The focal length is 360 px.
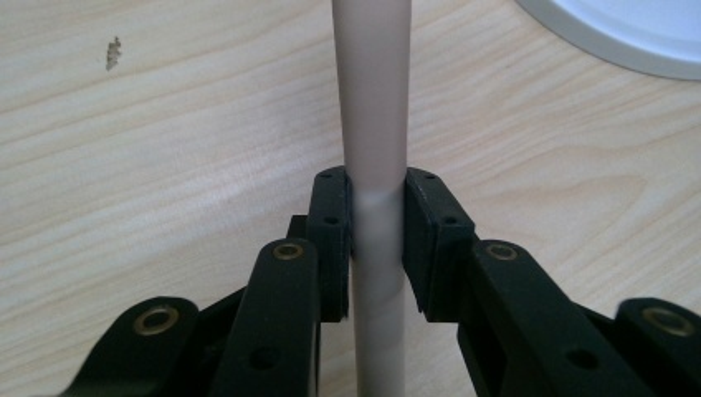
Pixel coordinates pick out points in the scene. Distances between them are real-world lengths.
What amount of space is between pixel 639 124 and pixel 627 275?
69 millimetres

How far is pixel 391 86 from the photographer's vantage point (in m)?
0.083

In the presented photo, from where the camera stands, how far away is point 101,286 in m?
0.129

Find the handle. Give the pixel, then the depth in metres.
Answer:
(372, 124), 0.087 metres

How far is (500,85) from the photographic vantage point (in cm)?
16.0

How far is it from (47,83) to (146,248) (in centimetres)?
8.3

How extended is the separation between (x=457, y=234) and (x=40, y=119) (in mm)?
165

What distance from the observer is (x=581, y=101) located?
0.160 m

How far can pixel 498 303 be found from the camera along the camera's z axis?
0.205 ft

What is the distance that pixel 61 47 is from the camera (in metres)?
0.150

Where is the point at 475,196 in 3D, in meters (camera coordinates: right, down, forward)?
(0.052, -0.001, 0.146)

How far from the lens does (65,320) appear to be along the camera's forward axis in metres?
0.126

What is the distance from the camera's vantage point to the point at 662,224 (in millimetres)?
148

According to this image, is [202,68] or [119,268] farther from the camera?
[202,68]

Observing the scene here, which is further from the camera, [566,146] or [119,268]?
[566,146]

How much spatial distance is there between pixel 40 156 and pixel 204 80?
70 millimetres

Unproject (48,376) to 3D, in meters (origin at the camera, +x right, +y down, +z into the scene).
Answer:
(-0.102, 0.061, 0.122)

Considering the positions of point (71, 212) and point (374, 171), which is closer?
point (374, 171)
